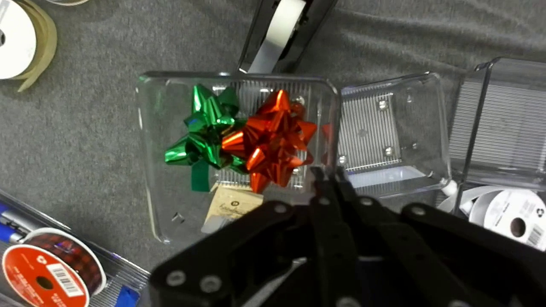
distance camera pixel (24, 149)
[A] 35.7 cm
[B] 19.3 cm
[A]

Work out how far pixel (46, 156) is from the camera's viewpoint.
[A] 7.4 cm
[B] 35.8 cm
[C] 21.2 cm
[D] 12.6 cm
[B]

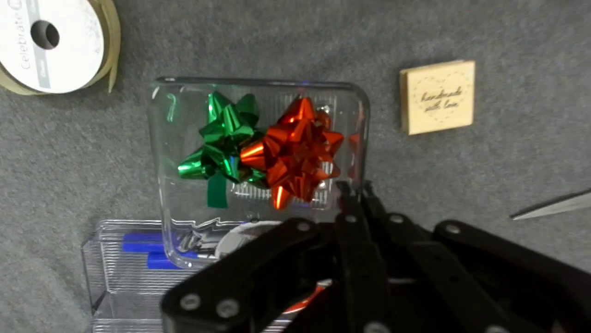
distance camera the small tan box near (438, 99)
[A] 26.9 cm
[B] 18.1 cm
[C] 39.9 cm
[A]

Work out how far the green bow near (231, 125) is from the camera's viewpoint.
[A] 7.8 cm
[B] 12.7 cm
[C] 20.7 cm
[C]

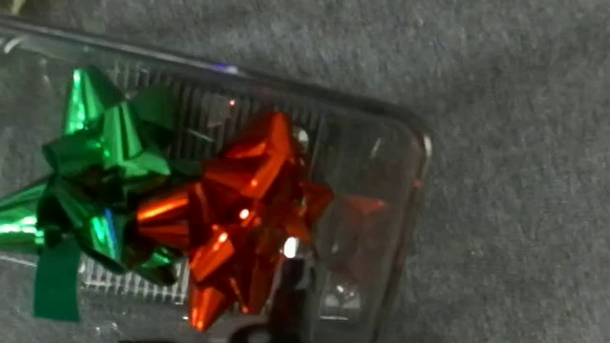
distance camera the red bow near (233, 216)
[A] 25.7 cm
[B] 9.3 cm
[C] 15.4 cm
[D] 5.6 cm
[C]

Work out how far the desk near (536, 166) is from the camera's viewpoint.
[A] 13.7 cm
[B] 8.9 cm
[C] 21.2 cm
[C]

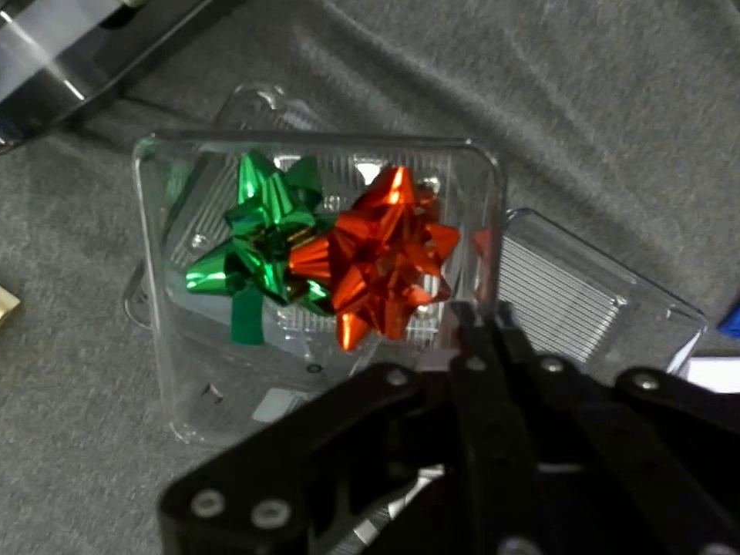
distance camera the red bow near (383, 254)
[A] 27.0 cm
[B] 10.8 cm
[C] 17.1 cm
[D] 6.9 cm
[C]

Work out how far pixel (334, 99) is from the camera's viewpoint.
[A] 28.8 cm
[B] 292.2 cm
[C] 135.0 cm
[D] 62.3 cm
[A]

